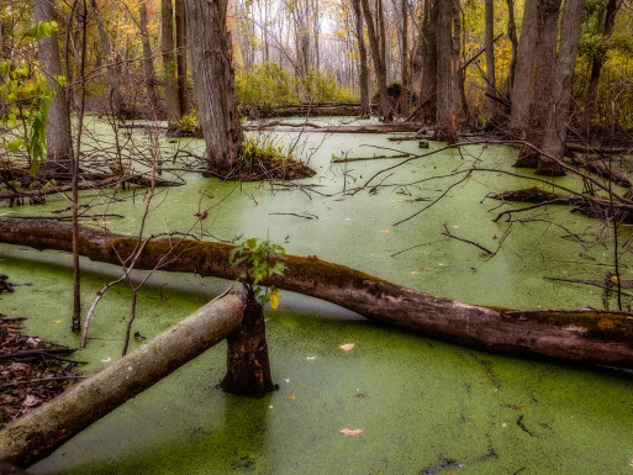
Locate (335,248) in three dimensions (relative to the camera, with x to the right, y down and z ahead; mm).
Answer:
(133, 77, 3509)

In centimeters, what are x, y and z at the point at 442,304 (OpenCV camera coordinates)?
(56, 29, 219)

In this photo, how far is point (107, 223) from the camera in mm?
3919

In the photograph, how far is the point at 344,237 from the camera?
3749 millimetres

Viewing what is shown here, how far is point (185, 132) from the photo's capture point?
894 cm

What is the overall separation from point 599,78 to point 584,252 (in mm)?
7335

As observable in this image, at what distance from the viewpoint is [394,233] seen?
151 inches

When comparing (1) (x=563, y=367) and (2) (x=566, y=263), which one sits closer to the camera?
(1) (x=563, y=367)

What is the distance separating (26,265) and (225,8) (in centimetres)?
346

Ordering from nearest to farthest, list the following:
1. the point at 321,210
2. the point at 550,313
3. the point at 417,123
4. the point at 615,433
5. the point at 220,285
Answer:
the point at 615,433
the point at 550,313
the point at 220,285
the point at 321,210
the point at 417,123

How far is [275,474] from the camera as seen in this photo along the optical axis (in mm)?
1537

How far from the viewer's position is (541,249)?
3.42 metres

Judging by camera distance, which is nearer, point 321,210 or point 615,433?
point 615,433

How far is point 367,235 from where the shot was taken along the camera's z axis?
3.81 meters

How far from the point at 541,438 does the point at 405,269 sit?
5.04 feet

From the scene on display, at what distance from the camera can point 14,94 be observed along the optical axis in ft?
7.92

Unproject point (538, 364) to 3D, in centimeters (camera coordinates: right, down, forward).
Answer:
(92, 53, 206)

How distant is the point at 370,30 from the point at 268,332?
12034 millimetres

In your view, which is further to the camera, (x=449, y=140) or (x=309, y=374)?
(x=449, y=140)

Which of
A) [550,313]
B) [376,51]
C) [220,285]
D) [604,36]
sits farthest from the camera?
[376,51]

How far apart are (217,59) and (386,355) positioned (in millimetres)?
4368

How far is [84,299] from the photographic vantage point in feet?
9.00

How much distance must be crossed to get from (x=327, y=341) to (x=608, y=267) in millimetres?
1950
